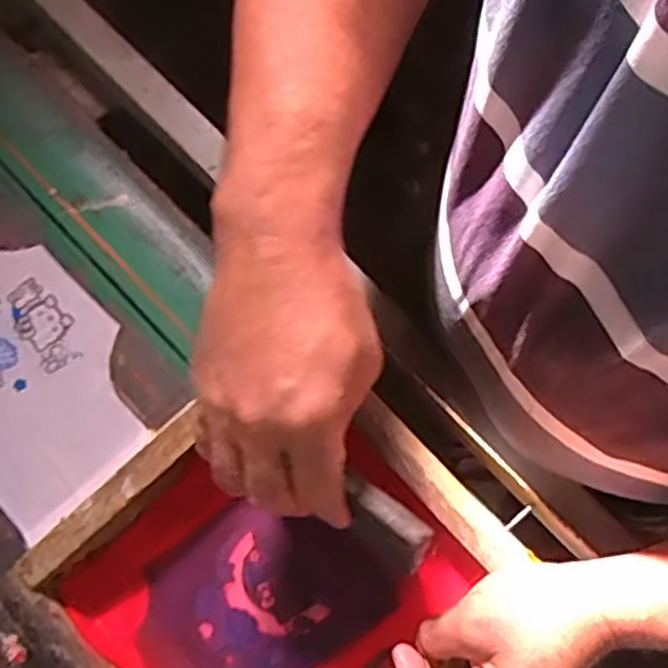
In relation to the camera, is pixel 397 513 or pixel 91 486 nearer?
pixel 397 513

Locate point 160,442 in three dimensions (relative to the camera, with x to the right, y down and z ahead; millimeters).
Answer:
(-106, 70, 484)

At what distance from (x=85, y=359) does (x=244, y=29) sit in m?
0.266

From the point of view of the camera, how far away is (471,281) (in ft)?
1.323

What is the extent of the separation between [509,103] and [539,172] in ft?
0.110

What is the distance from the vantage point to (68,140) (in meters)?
0.620

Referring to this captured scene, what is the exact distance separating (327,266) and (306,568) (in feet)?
0.726

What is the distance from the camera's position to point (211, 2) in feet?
6.291

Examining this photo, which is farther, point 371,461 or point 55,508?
point 55,508

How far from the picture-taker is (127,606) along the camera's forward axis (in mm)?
497

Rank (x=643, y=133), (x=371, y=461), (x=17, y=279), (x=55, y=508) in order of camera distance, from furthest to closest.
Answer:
(x=17, y=279), (x=55, y=508), (x=371, y=461), (x=643, y=133)

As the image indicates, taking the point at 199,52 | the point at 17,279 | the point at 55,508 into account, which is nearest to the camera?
the point at 55,508

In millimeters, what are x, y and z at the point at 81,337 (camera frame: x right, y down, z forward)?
(-176, 5, 563)

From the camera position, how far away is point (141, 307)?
0.566 m

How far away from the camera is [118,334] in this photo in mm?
560

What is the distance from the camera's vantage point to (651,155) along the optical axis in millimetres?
274

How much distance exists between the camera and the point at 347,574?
0.483 metres

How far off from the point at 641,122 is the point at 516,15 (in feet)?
0.237

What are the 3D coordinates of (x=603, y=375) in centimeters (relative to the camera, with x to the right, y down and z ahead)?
(13.2, 2.0, 35.2)

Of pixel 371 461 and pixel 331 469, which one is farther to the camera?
pixel 371 461

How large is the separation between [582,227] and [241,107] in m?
0.183

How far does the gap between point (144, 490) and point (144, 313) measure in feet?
0.463

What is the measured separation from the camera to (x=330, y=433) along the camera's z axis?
1.201 ft
